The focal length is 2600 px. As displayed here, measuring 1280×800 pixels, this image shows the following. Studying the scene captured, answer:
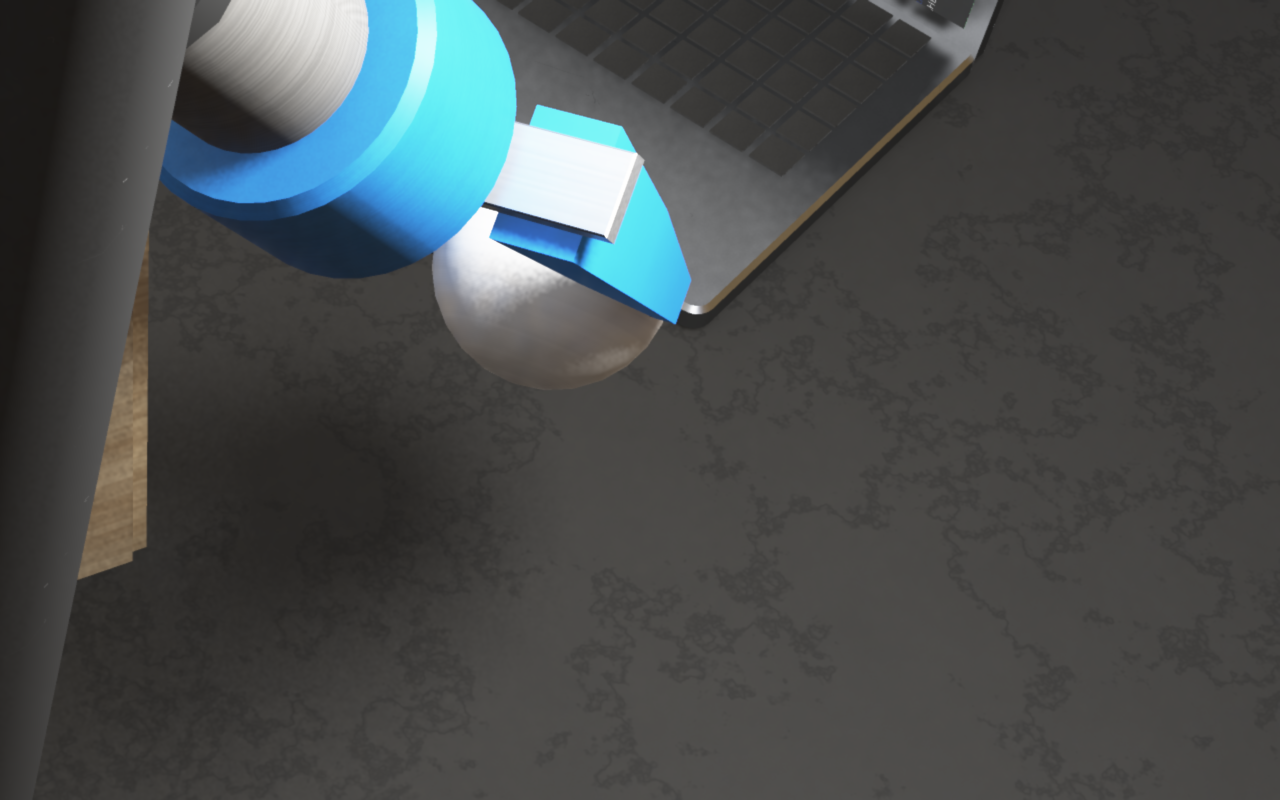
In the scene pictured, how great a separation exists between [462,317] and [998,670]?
0.907 feet

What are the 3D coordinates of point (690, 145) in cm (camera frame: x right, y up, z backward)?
(2.0, 9.9, -100.8)

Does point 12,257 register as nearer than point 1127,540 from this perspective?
Yes

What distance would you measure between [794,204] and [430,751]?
280 millimetres

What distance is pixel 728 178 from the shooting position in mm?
999

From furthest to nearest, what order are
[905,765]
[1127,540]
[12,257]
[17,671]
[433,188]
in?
[1127,540]
[905,765]
[433,188]
[17,671]
[12,257]

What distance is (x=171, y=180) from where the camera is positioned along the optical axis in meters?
0.561

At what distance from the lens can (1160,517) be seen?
93.8 cm

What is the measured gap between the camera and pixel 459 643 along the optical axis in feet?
2.813

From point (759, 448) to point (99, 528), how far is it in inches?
9.34

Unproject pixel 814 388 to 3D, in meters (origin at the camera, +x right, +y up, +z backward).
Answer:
(0.064, 0.004, -0.953)

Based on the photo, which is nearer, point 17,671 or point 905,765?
point 17,671

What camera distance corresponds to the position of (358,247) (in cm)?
57.5

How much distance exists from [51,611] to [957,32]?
2.257ft

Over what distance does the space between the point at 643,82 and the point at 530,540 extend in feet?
0.735

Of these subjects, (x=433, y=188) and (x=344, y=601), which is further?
(x=344, y=601)

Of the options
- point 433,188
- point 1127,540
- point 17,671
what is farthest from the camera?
point 1127,540

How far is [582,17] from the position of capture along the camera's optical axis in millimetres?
1046

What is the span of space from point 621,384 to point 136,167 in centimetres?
55.4

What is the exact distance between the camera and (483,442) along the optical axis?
35.96 inches

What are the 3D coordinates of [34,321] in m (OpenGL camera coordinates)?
(-0.091, 0.012, -0.392)

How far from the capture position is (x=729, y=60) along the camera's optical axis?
1041mm

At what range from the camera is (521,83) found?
1016mm
